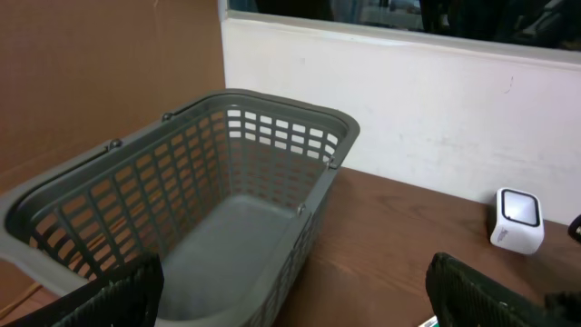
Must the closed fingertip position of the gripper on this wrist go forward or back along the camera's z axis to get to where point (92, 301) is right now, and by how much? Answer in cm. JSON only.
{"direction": "back", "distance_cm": 3.1}

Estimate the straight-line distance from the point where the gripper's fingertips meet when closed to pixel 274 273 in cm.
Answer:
16.4

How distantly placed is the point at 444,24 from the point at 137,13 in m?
0.63

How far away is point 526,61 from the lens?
0.58 m

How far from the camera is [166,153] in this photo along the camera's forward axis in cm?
48.0

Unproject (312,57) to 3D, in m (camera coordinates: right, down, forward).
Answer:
(0.051, -0.272, 0.754)

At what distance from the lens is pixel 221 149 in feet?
2.01

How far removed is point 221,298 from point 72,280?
0.970ft

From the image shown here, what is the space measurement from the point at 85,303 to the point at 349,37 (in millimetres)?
736

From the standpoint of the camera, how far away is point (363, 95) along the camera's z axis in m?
0.75

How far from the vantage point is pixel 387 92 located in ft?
2.37

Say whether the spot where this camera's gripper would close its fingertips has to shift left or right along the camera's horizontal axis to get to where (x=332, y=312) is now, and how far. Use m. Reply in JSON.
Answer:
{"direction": "right", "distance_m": 0.070}

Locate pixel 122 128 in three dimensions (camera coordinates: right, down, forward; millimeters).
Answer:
(-339, -70, 582)

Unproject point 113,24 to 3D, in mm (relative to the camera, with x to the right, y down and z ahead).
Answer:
(-317, -245, 515)

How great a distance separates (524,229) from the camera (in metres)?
0.60

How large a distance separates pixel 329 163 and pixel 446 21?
48.6 centimetres

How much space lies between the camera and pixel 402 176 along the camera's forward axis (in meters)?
0.82

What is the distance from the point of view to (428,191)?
0.79 meters

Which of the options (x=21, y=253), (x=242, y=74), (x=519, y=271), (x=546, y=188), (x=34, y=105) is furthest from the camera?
(x=242, y=74)

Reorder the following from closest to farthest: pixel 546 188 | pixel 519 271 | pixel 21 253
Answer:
1. pixel 21 253
2. pixel 519 271
3. pixel 546 188

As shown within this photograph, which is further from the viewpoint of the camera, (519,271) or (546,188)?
(546,188)

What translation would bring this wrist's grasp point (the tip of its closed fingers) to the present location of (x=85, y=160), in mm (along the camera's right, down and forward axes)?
(-254, -38, 265)

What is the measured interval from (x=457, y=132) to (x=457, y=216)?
0.673 ft

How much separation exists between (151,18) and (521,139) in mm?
834

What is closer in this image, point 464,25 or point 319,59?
point 464,25

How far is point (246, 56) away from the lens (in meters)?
0.83

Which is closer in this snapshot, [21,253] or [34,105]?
[21,253]
